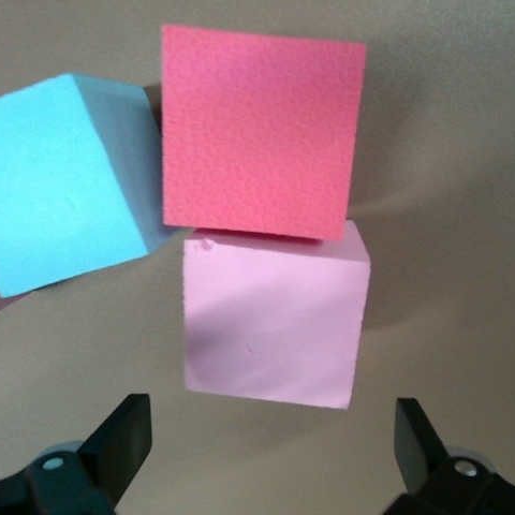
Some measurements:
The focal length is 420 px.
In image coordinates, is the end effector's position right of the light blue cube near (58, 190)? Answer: yes
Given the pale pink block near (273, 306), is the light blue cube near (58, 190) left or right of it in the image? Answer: left
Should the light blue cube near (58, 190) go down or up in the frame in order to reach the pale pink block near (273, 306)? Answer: down
